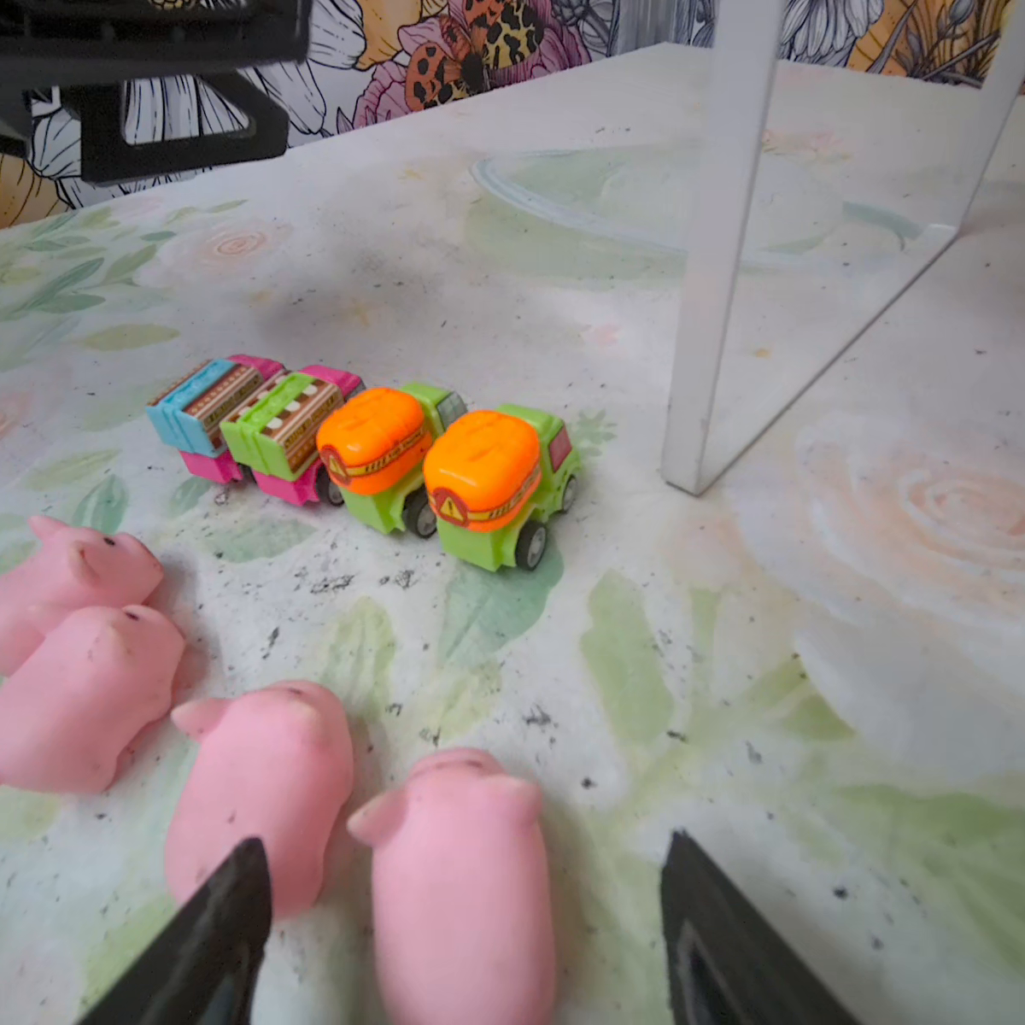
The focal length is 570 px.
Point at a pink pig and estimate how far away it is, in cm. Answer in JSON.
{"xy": [461, 873], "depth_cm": 9.4}
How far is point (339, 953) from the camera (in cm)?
10.9
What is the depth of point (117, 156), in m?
0.219
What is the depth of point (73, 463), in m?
0.227
